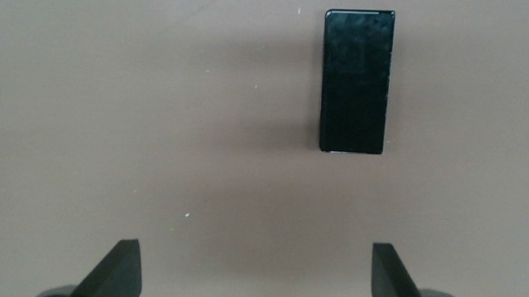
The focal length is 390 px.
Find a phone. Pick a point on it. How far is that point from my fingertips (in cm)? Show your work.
Where the fingertips would meet: at (260, 251), depth ≈ 16.4 cm
Phone: at (358, 36), depth ≈ 40.8 cm
Ahead = object depth - fingertip depth = 40.8 - 16.4 = 24.4 cm
Right of the fingertips ≈ 8.7 cm
Down from the fingertips ≈ -13.5 cm
Total distance = √(ahead² + right² + down²) = √(24.4² + 8.7² + (-13.5)²) = 29.2 cm
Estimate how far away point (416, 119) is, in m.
0.444
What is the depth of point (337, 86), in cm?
42.4
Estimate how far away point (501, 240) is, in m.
0.484
